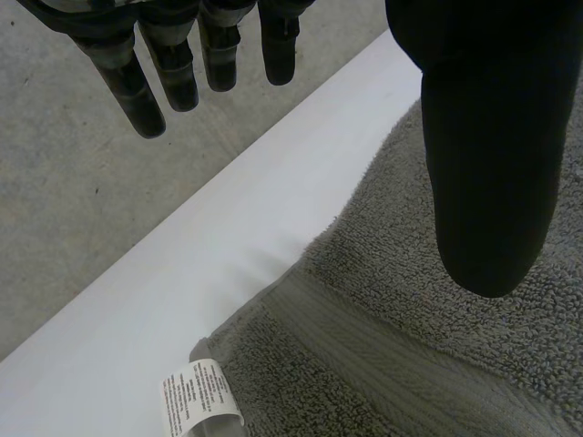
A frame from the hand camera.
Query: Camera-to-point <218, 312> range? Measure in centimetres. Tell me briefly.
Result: In camera coordinates, point <218, 312> has a depth of 29.0 centimeters.
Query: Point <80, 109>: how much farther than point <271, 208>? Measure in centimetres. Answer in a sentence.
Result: The offset in depth of point <80, 109> relative to point <271, 208> is 12.0 centimeters.
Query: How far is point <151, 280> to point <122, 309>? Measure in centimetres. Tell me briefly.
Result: The distance of point <151, 280> from point <122, 309> is about 4.4 centimeters.
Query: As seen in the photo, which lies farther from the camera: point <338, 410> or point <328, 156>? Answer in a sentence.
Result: In terms of distance to the camera, between point <338, 410> and point <328, 156> the larger belongs to point <328, 156>.
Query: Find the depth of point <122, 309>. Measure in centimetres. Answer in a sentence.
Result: From the viewpoint of this photo, point <122, 309> is 40.6 centimeters away.
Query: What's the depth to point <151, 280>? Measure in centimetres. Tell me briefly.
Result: The z-distance from the camera to point <151, 280> is 42.2 centimeters.
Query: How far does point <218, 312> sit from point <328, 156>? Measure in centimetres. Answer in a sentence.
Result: The actual distance between point <328, 156> and point <218, 312> is close to 21.1 centimeters.
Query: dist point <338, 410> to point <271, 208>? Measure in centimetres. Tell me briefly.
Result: Point <338, 410> and point <271, 208> are 24.4 centimeters apart.
